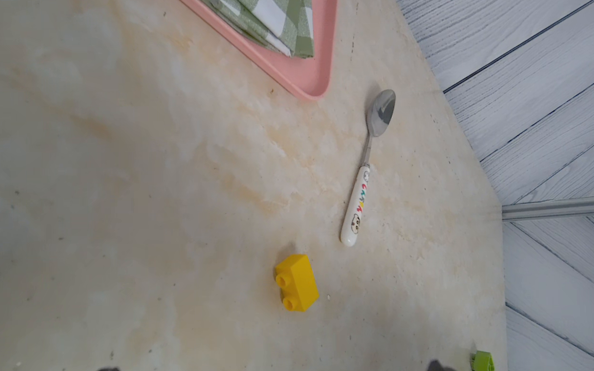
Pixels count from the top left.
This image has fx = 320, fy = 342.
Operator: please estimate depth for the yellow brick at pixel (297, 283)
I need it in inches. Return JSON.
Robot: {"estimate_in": 8.5}
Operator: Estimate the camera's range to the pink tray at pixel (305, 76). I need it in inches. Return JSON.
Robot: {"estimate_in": 10.9}
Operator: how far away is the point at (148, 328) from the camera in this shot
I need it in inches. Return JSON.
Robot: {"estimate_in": 5.9}
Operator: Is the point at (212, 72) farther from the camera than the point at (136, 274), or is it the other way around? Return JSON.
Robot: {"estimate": "point at (212, 72)"}
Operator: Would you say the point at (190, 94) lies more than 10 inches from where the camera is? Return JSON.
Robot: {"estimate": false}
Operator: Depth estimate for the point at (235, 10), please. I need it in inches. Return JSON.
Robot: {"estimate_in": 7.9}
